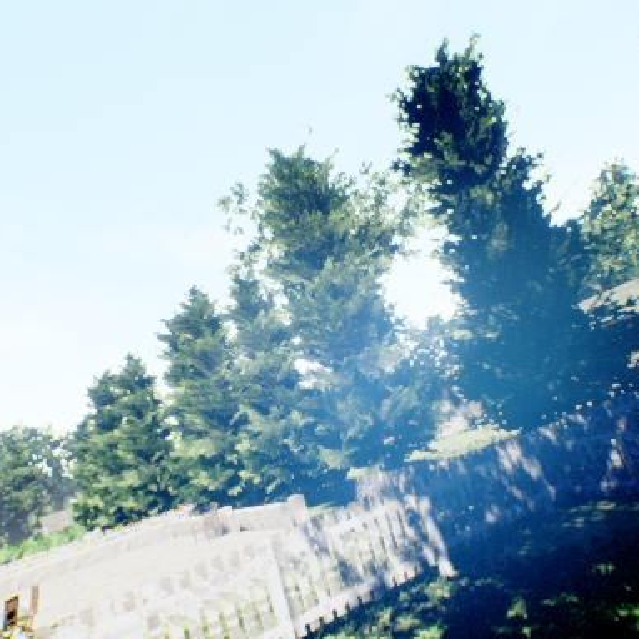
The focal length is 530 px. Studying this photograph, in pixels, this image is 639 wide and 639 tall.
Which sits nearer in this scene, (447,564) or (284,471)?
(447,564)

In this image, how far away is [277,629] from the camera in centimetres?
624

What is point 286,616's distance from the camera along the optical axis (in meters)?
6.29

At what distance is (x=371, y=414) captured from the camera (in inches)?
684

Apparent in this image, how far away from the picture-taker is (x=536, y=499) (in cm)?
916

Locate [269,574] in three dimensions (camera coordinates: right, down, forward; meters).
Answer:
(-0.61, 3.09, 6.37)

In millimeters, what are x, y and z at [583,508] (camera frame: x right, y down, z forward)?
(4540, 3259, 9160)

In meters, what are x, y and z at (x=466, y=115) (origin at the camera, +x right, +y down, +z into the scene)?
(4.14, -5.74, 15.26)

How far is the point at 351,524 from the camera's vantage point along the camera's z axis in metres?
7.21

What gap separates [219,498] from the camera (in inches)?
1044

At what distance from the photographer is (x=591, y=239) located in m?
14.1

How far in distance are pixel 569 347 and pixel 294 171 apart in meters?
11.4

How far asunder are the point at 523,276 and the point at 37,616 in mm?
16688

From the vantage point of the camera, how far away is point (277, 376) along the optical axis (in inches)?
900

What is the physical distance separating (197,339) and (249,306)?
13.9 ft

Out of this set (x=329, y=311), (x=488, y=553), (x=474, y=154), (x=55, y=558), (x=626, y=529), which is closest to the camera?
(x=626, y=529)

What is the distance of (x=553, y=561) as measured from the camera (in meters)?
6.98

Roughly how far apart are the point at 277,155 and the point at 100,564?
812 inches

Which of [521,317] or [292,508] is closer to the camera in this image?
[521,317]

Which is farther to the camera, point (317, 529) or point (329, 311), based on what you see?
point (329, 311)

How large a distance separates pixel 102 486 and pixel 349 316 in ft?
107

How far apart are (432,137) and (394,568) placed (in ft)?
40.1

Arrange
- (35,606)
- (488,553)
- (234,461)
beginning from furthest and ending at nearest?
(234,461), (35,606), (488,553)
